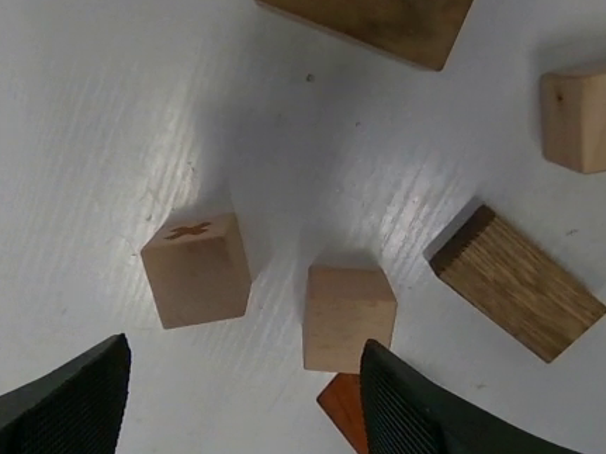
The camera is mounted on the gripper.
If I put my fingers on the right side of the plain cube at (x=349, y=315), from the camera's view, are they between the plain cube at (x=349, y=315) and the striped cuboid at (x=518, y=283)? yes
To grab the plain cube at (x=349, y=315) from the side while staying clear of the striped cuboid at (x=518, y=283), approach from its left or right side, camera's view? left
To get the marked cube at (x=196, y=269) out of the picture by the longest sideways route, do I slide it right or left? right
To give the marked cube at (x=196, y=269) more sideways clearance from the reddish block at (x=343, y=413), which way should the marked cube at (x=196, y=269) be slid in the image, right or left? left
